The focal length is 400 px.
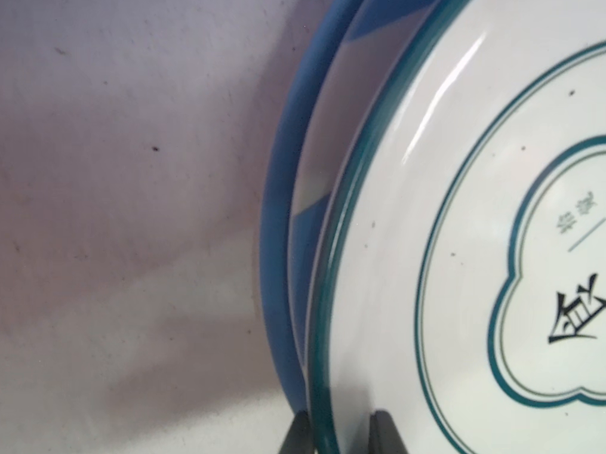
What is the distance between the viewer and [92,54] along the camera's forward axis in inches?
3.59

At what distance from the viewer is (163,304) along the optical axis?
0.110 meters

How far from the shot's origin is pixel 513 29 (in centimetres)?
7.8

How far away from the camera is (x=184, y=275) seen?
0.356ft

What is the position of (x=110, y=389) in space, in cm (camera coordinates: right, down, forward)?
(-5.0, 4.0, 11.4)

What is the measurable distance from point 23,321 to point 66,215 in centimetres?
2.7

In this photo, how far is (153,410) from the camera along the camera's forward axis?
0.118 metres

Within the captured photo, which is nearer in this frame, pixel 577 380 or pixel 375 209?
pixel 375 209

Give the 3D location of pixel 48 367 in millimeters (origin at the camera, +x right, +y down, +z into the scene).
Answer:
(-63, 33, 110)

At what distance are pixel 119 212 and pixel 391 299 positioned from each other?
0.224ft

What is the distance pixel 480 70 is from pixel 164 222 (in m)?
0.081

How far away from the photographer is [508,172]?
0.096 m

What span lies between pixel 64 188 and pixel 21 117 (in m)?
0.016

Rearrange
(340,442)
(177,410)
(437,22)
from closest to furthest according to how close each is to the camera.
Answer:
(437,22) → (340,442) → (177,410)

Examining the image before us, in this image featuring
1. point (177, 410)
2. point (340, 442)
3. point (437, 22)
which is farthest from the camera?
point (177, 410)

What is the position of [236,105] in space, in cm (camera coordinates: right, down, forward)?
(-1.6, -2.8, 9.8)

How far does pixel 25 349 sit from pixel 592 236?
152 millimetres

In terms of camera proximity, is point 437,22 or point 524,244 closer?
point 437,22

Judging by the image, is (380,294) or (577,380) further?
(577,380)

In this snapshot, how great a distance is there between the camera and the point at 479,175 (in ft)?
0.308

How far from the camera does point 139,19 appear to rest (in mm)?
90

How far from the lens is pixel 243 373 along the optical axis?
119 millimetres

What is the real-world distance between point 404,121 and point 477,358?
0.229 ft
